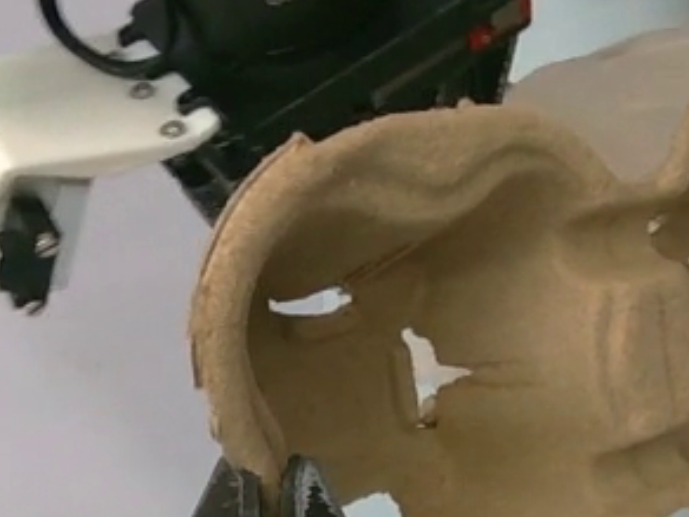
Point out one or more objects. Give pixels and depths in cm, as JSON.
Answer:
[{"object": "moulded pulp cup carrier", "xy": [560, 407], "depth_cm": 18.6}]

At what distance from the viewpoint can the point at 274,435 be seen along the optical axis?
13.7 centimetres

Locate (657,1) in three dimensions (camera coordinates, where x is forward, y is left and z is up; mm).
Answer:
(660, -210, 173)

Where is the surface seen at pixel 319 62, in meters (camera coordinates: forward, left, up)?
(0.230, 0.007, 0.048)

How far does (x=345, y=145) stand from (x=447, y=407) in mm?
78

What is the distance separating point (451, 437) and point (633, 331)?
0.145 ft

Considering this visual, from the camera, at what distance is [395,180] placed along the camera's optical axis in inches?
5.95

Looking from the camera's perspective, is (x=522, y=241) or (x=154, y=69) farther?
(x=154, y=69)

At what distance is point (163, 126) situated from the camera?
9.05 inches

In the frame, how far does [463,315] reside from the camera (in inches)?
7.64

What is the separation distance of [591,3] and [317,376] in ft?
1.935

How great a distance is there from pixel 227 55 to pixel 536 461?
0.400 ft

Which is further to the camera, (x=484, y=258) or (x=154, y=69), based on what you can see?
(x=154, y=69)

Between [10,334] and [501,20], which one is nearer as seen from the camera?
[501,20]

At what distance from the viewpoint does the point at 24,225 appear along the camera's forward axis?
225mm

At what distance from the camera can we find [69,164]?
22.0cm

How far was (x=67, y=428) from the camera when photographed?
690 mm

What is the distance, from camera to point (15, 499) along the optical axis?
0.654 meters
